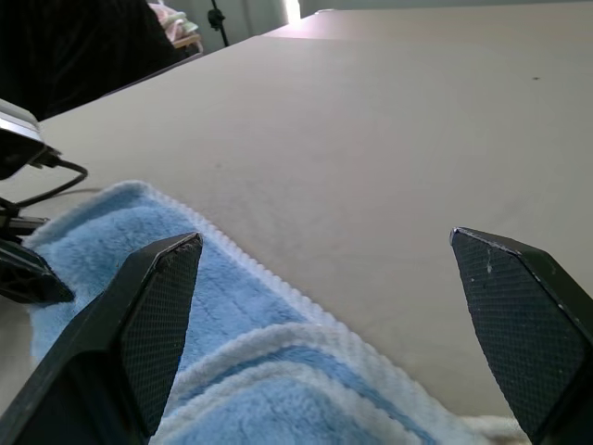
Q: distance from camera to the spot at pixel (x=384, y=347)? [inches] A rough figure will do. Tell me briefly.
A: Measured from the camera, the spot at pixel (x=384, y=347) is 6 inches away.
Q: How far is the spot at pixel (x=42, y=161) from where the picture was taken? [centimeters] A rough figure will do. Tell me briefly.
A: The distance between the lens and the spot at pixel (x=42, y=161) is 23 centimeters.
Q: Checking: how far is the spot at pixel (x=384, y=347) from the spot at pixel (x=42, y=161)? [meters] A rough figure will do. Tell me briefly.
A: The spot at pixel (x=384, y=347) and the spot at pixel (x=42, y=161) are 0.23 meters apart.
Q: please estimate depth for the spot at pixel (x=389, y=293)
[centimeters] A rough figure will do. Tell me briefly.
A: The spot at pixel (x=389, y=293) lies at roughly 17 centimeters from the camera.
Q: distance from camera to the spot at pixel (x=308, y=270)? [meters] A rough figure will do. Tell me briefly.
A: The spot at pixel (x=308, y=270) lies at roughly 0.19 meters from the camera.
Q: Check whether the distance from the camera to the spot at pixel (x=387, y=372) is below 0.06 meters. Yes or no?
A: no
